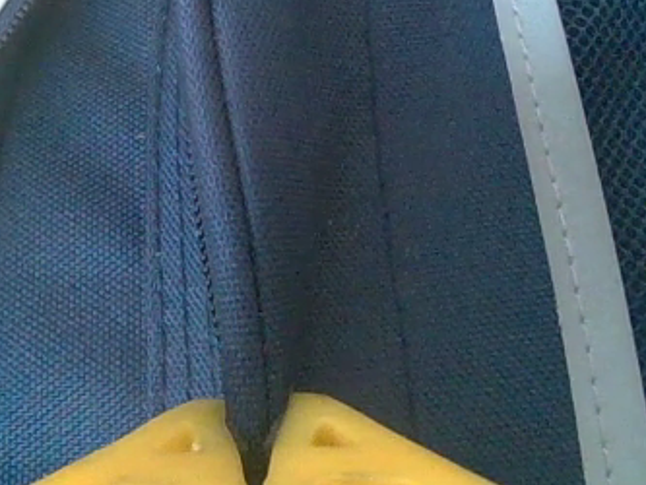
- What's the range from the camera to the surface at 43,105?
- 12.0 cm
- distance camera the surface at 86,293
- 11.5 cm
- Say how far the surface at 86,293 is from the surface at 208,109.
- 3.9 cm
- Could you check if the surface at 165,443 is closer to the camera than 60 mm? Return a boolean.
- false
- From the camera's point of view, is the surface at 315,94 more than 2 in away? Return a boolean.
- true
